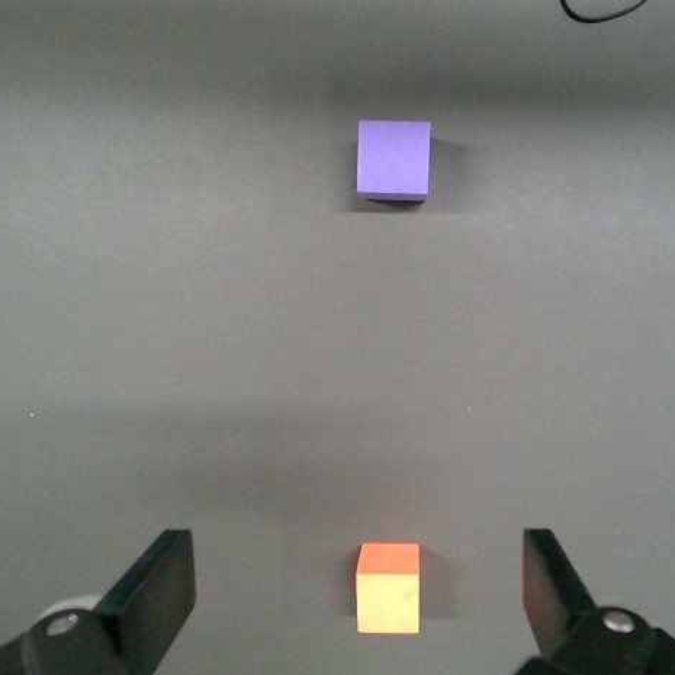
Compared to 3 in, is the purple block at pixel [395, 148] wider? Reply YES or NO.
NO
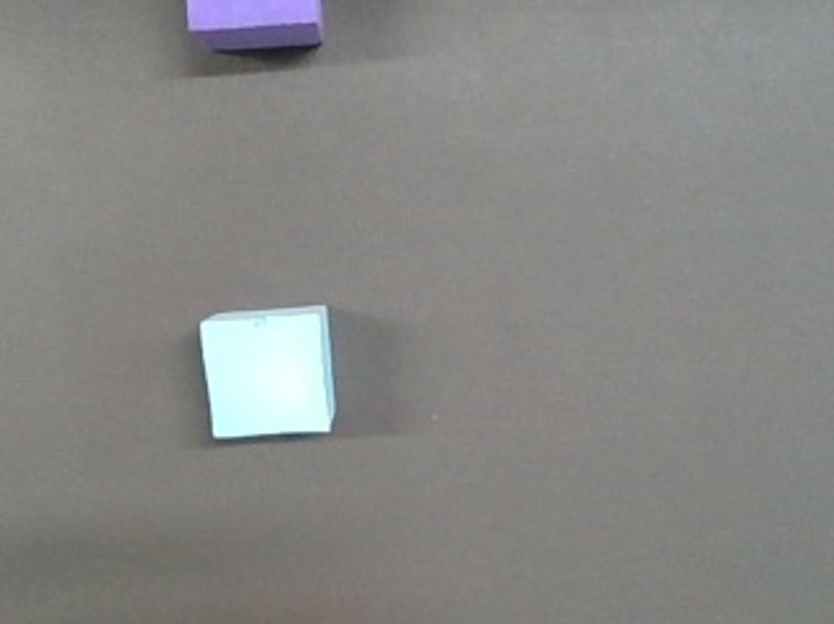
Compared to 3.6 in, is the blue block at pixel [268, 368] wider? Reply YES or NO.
NO
